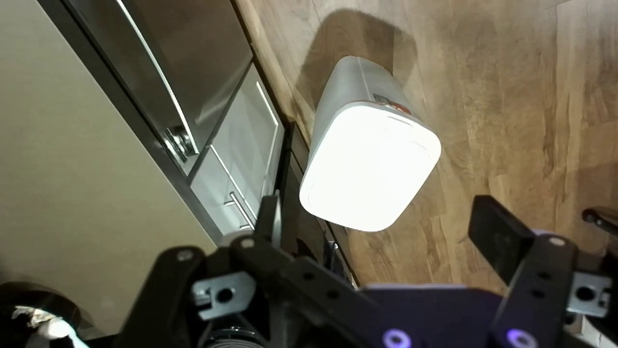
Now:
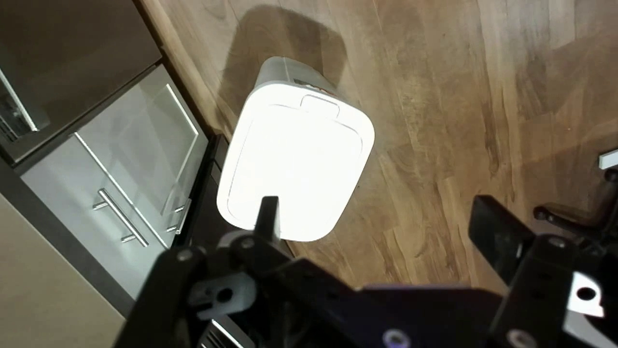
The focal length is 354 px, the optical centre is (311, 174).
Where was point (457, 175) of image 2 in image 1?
[510, 173]
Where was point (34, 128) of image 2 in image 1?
[196, 151]
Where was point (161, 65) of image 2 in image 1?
[252, 64]
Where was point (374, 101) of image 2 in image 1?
[438, 100]
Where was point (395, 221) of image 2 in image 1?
[443, 209]
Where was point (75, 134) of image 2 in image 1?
[211, 146]
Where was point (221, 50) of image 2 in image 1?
[302, 48]
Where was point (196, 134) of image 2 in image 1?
[276, 125]
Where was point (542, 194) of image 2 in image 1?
[595, 197]
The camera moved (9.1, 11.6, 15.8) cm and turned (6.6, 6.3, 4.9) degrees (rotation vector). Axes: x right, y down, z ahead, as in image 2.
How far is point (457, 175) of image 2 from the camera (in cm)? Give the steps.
Match in image 1: (510, 173)
Lens distortion: small
Without the rotation = (510, 173) rotated by (-6.6, -6.3, -4.9) degrees = (463, 198)
Parallax in y = 198 - 175 = 23 px
Pixels from centre = 198 - 174 = 24 px
Depth = (focal length · move down - pixels from centre · move ahead) / parallax = (354 · 11.6 - 24 · 15.8) / 23 = (4106.4 - 379.2) / 23 = 3727.2 / 23 = 162.1 cm
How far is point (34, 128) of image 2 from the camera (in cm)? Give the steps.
Match in image 1: (196, 151)
Lens distortion: small
Without the rotation = (196, 151) rotated by (-6.6, -6.3, -4.9) degrees = (151, 204)
Parallax in x = 151 - 34 = 117 px
Pixels from centre = 151 - 311 = -160 px
Depth = (focal length · move right - pixels from centre · move ahead) / parallax = (354 · 9.1 - (-160) · 15.8) / 117 = (3221.4 - (-2528)) / 117 = 5749.4 / 117 = 49.1 cm
